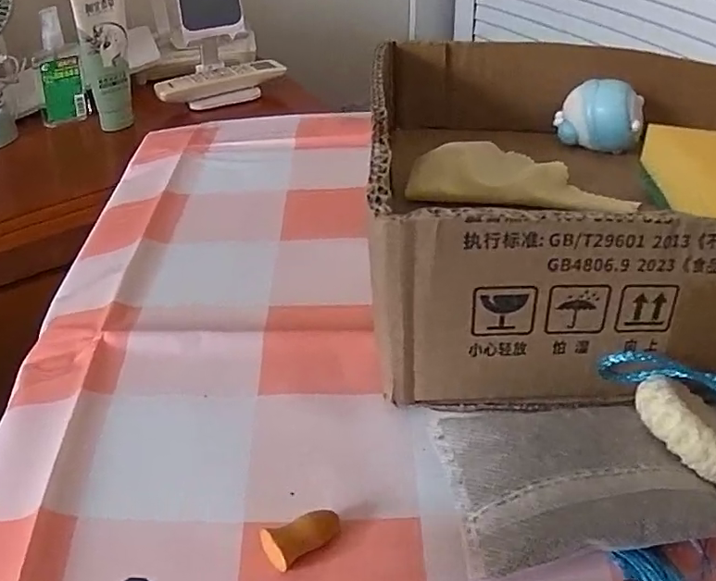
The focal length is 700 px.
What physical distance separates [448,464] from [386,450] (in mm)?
22

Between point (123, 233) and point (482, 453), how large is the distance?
229mm

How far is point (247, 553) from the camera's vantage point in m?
0.19

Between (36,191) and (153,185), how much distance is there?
8.33 inches

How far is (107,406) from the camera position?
0.784ft

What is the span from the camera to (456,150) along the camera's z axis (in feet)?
1.06

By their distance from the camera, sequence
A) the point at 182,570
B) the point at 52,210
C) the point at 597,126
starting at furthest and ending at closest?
the point at 52,210, the point at 597,126, the point at 182,570

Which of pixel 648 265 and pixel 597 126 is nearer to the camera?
pixel 648 265

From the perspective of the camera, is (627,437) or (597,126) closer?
(627,437)

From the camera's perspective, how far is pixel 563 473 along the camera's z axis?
188mm

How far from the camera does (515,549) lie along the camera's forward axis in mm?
173

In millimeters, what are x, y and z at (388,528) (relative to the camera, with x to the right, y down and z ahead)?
(9, 70, 196)

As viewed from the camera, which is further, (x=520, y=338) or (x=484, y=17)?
(x=484, y=17)

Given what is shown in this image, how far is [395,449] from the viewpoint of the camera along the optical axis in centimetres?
22.2

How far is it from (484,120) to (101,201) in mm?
301

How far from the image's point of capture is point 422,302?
0.21 metres

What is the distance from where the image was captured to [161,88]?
656 millimetres

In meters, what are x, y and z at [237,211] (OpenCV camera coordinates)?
(-0.063, -0.043, 0.359)

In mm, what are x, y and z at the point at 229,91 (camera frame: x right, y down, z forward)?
(-129, -205, 675)

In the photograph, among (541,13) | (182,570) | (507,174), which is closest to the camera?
(182,570)

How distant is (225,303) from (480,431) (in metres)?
0.13

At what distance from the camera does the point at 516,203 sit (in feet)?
1.01

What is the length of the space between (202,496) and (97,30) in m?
0.53
